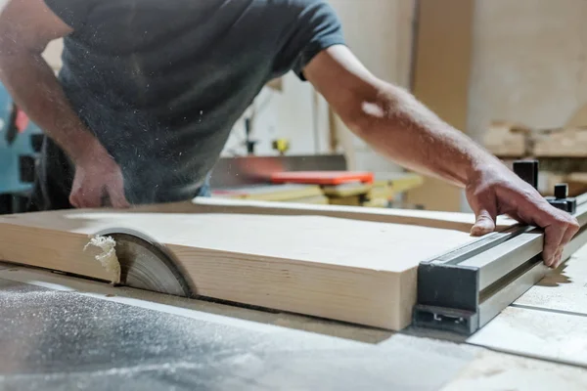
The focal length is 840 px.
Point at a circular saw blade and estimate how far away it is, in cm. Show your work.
Location: (147, 263)
Endpoints: (102, 231), (191, 296)
Size in pixels = √((191 − 102)² + (296 − 231)²) = 110 px
Physical size ≈ 15.9 cm
Depth = focal length × physical size ÷ size in pixels = 840 × 15.9 ÷ 110 = 121.4 cm
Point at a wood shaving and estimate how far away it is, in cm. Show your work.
Location: (107, 255)
Endpoints: (97, 235), (119, 282)
Size in pixels = √((119 − 97)² + (282 − 235)²) = 52 px
Physical size ≈ 7.6 cm
Depth = focal length × physical size ÷ size in pixels = 840 × 7.6 ÷ 52 = 122.8 cm
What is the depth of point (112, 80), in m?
1.479
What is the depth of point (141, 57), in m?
1.544
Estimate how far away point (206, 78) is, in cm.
171.1
